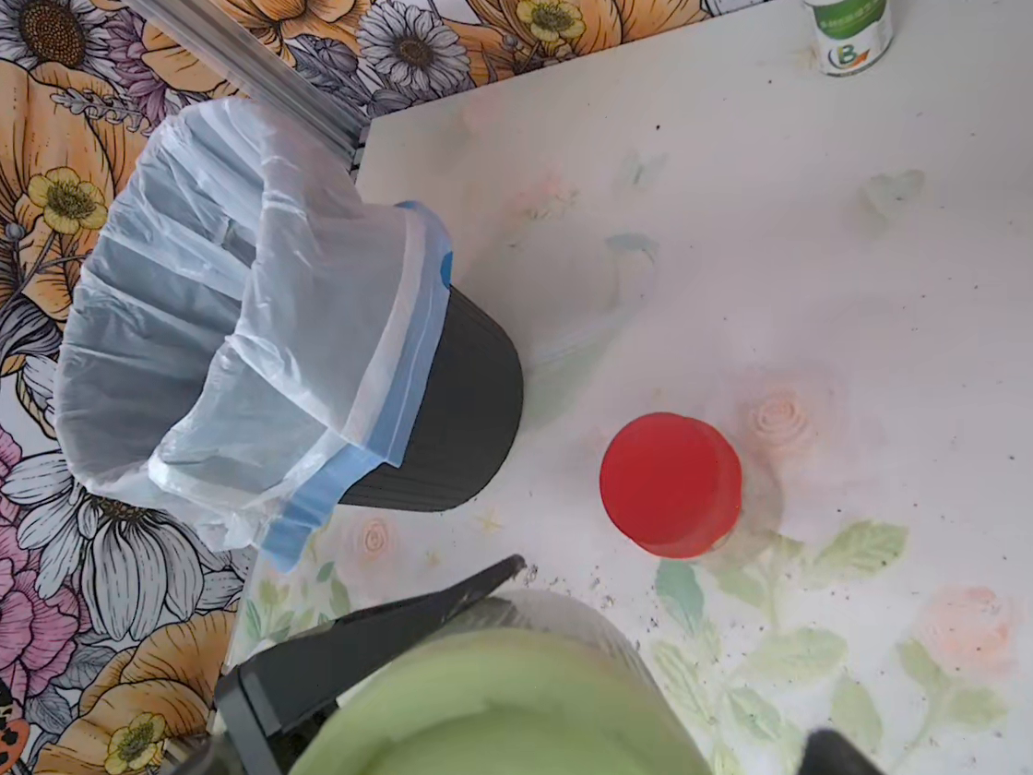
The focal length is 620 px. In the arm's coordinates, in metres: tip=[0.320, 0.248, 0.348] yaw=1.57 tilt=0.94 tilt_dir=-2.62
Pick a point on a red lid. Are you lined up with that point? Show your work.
Red lid: pixel (673, 474)
Where the gripper would land if it went straight down: (851, 660)
Offset right in the picture ≈ -0.052 m
Offset up in the picture ≈ 0.086 m
Picture right, in the arm's axes = (cos(yaw), sin(yaw)) = (cos(1.57), sin(1.57)) = (0.001, 1.000)
Picture up, in the arm's axes = (-sin(yaw), cos(yaw)) = (-1.000, 0.001)
Move = offset right × picture right + offset up × picture up = -0.052 × (0.001, 1.000) + 0.086 × (-1.000, 0.001) = (-0.086, -0.052) m
New position = tip + move = (0.320, 0.248) + (-0.086, -0.052) = (0.234, 0.196) m
Length of the move = √((-0.086)² + (-0.052)²) = 0.100 m
Lined up (within 0.02 m)? 0.100 ≥ 0.02, so no
